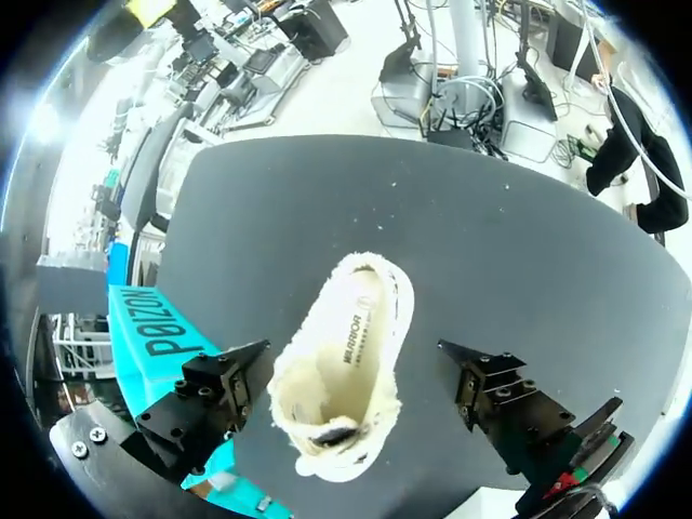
Prompt: Identify the one closer to the camera: point (476,310) or point (380,243). Reply in plain English.
Response: Of point (476,310) and point (380,243), the shallower in depth is point (476,310).

Prompt: i need the depth for point (212,363)
Reply in plain English.
Response: Measured from the camera, point (212,363) is 2.6 inches away.

Prompt: Is point (507,229) less than 3 inches out from the lens?
Response: no

